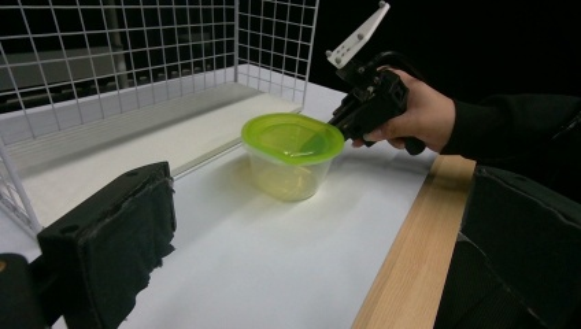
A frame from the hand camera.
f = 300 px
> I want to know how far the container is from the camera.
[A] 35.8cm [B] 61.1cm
[A]
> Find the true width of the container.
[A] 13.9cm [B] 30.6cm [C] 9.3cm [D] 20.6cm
[C]
